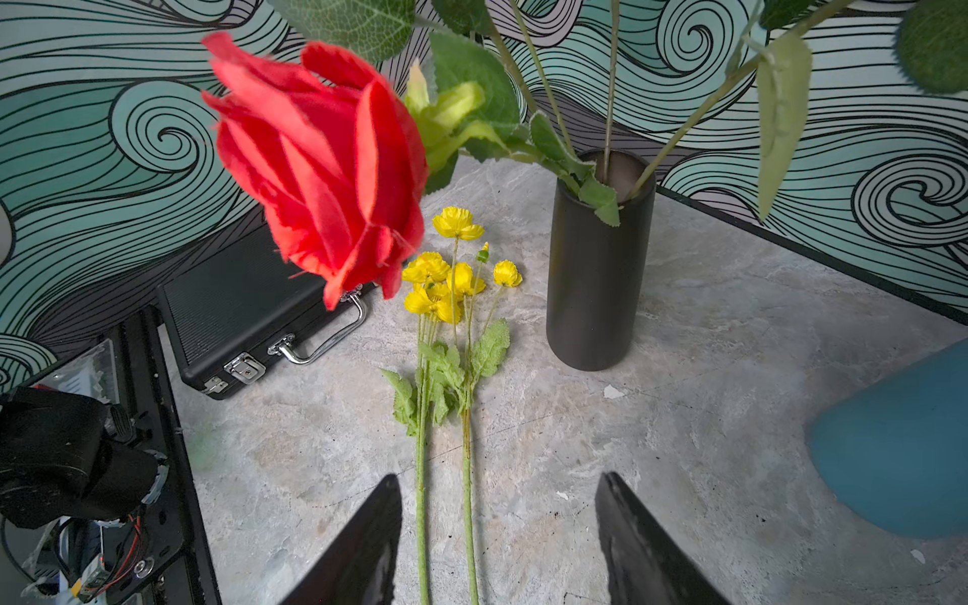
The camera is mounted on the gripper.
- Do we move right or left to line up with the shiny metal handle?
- Left.
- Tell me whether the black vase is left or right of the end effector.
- Right.
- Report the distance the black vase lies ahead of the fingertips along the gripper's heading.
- About 7.8 inches.
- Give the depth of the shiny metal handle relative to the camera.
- About 17.1 inches.
